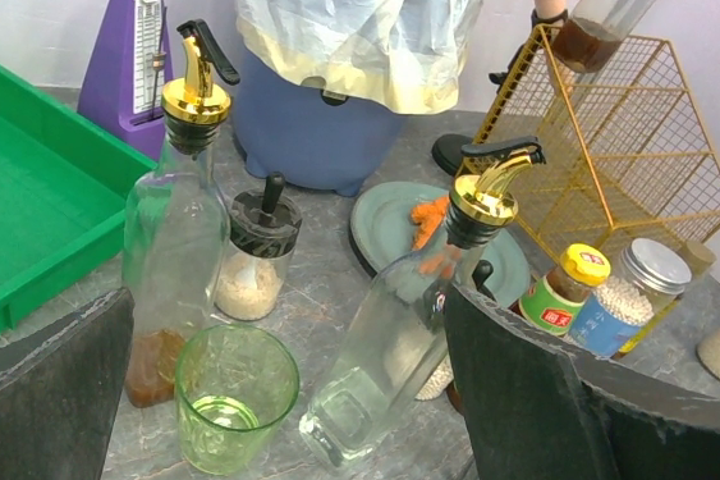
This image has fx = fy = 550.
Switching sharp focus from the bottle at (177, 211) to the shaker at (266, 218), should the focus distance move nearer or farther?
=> farther
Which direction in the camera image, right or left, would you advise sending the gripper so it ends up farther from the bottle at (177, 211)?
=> right
